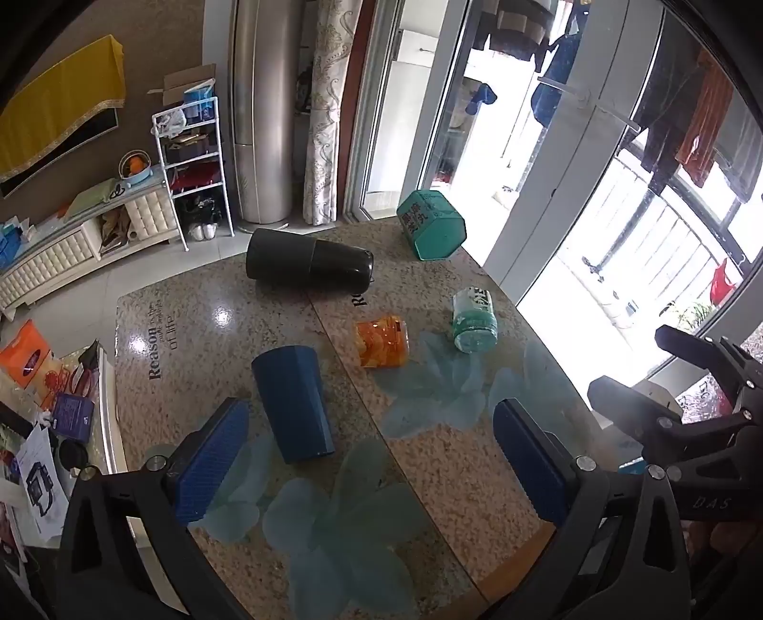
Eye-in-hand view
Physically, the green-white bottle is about 0.096 metres in length.
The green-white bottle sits 0.376 metres from the camera.
